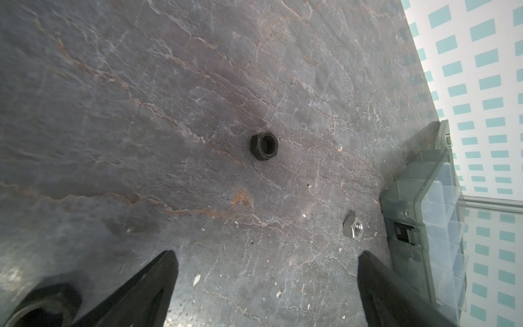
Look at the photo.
In photo terms, if a rope tied to the silver nut at [353, 225] is pulled rightwards, does the silver nut at [353, 225] move toward the centre or away from the centre?
Away from the centre.
Want the silver nut at [353, 225] closer to the image centre? Push it from which side, left or right?
Right.
